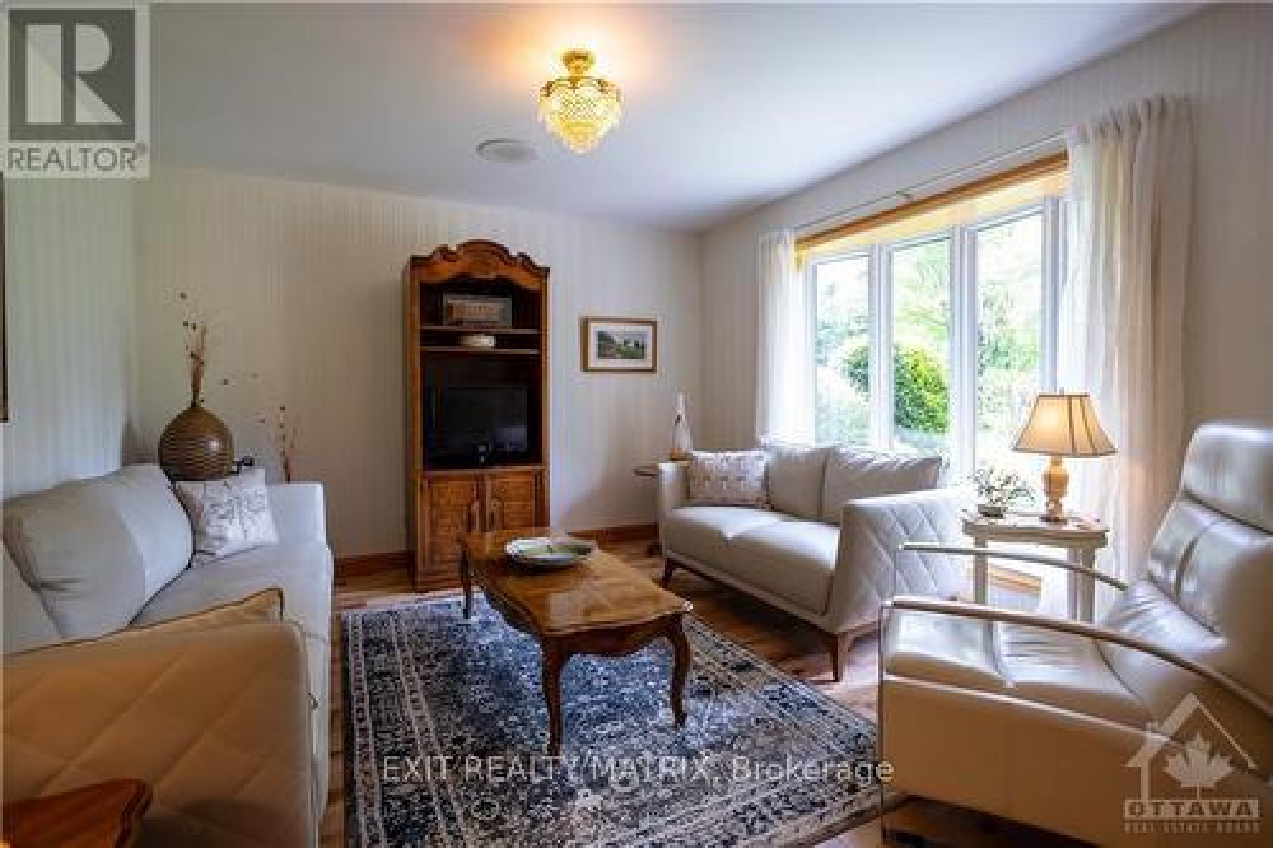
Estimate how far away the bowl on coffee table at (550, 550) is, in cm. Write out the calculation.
Edges: (504, 552), (595, 549)
Actual size ≈ 38.3 cm
Size in pixels = √((595 - 504)² + (552 - 549)²) = 91 px
Focal length ≈ 600 px
Depth = focal length × actual size / size in pixels = 600 × 38.3 / 91 = 252.5 cm
